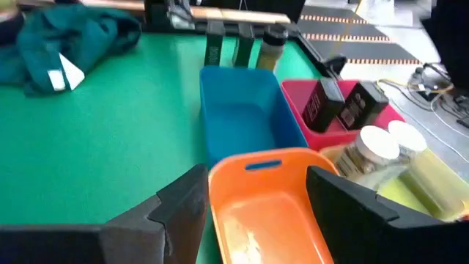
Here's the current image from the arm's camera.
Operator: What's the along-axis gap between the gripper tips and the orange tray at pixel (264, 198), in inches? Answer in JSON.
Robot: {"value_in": 6.6}
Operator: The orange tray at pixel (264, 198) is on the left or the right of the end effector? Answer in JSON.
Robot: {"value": "right"}
